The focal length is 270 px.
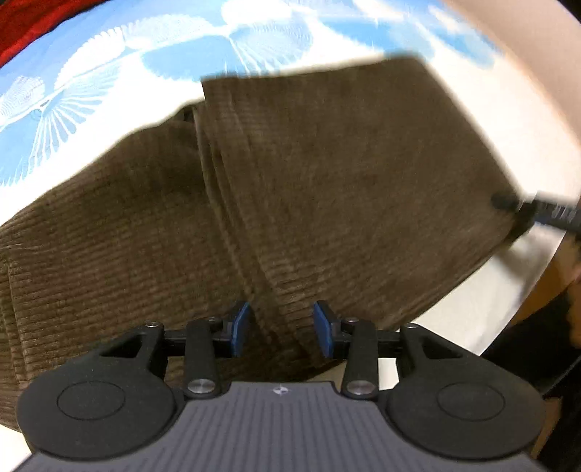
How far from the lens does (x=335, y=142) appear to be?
0.635ft

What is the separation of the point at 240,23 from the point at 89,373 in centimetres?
46.8

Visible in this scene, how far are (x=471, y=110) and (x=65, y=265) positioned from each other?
1.787 feet

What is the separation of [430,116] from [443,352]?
240mm

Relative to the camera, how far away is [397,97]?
0.219 metres

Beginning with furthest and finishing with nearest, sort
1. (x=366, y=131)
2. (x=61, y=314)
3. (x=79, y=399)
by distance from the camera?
(x=366, y=131), (x=61, y=314), (x=79, y=399)

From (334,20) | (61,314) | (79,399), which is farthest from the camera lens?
(334,20)

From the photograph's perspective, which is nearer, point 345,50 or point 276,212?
point 276,212

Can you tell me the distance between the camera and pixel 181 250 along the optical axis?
174 mm

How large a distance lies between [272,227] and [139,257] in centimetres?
9.5

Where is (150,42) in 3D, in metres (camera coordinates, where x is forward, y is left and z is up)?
(0.288, 0.203, 0.304)

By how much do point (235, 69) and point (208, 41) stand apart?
0.091m

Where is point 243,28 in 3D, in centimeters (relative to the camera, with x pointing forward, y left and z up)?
(31.3, 6.2, 32.4)

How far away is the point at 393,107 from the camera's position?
0.216 meters

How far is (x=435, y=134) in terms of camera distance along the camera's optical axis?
217mm

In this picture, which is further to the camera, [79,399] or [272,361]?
[272,361]

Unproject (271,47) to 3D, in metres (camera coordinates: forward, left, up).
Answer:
(0.298, 0.017, 0.265)

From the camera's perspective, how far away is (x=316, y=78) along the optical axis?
0.688 feet

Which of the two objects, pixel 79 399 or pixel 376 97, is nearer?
pixel 79 399

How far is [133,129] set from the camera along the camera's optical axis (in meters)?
0.230

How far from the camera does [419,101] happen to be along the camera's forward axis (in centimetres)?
22.4

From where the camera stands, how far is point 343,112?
20.8cm

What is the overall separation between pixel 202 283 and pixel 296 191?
8.5cm
